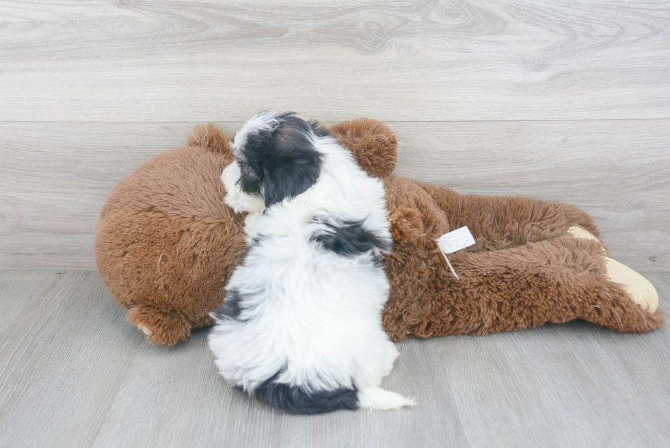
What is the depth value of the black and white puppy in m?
approx. 0.505 metres
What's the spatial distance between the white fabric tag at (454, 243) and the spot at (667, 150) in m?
approx. 0.291 metres
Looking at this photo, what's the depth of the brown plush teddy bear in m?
approx. 0.578 metres
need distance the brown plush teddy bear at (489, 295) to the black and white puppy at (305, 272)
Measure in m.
approx. 0.196 metres
